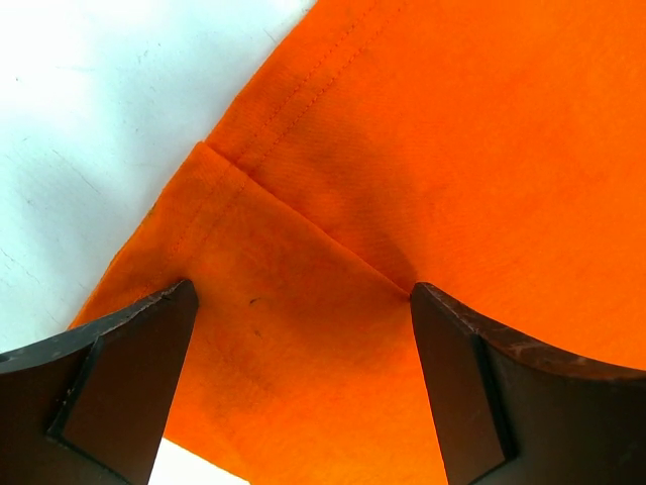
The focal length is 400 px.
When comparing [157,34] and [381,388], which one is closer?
[157,34]

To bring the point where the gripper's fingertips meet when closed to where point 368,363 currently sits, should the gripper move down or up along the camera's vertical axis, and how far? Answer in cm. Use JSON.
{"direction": "down", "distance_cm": 3.1}

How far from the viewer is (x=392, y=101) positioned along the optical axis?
0.138m

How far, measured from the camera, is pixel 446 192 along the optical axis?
0.148m

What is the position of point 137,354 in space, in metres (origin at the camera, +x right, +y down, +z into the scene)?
(-0.047, 0.029, 0.105)

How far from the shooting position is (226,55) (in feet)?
0.432

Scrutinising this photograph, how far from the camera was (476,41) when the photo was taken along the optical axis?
133mm

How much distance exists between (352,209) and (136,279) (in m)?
0.085

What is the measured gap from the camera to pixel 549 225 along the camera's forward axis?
0.153 metres

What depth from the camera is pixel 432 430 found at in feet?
0.574

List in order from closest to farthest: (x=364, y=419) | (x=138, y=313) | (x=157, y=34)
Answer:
(x=138, y=313), (x=157, y=34), (x=364, y=419)

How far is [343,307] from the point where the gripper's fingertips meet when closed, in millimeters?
19

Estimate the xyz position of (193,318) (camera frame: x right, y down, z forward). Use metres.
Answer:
(-0.047, 0.028, 0.152)

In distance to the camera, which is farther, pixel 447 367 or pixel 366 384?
pixel 366 384

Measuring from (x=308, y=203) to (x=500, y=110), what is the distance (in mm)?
76

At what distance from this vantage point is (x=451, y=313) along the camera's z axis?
4.24 inches

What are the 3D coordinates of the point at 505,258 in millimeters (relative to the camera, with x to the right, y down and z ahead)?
(75, 5, 156)

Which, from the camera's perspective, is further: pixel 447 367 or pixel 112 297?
pixel 112 297

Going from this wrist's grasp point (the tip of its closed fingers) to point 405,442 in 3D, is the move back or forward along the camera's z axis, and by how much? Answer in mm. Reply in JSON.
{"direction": "forward", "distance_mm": 26}

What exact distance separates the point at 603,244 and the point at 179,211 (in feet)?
0.540

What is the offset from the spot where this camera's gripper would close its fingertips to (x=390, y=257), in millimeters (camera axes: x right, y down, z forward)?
(34, -13, 4)

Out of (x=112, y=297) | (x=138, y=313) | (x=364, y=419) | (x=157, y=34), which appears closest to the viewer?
(x=138, y=313)

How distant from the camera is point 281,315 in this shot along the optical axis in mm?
155

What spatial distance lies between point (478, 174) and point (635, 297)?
3.47 inches

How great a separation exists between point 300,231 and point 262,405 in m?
0.076

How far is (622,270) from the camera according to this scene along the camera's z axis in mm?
159
